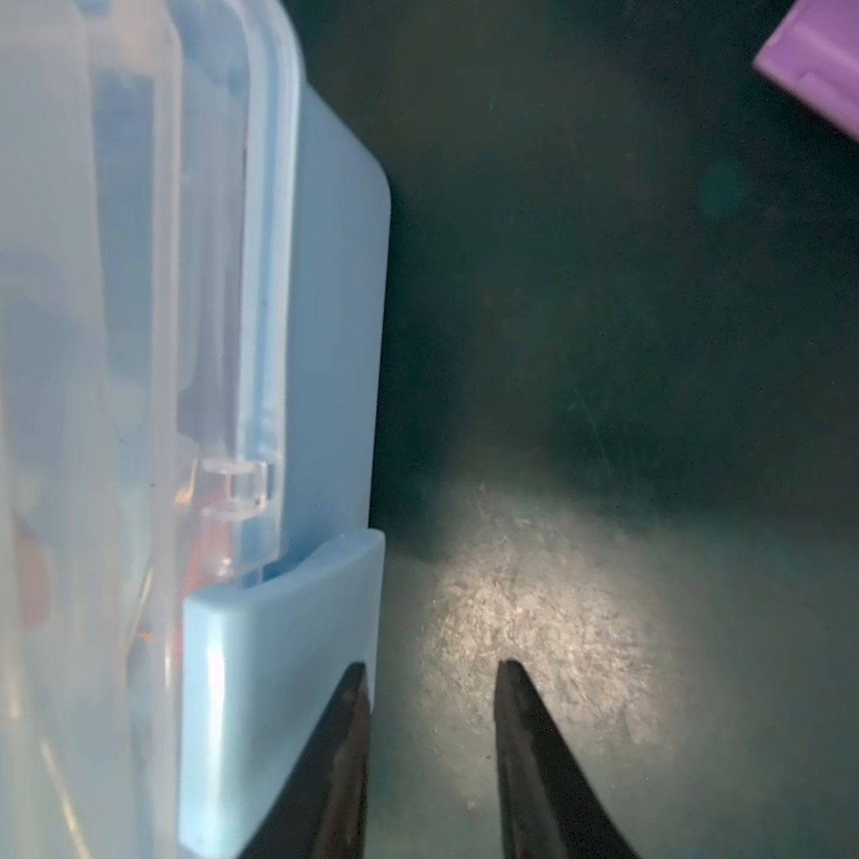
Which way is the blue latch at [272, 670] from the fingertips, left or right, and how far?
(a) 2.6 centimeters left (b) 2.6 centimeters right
(a)
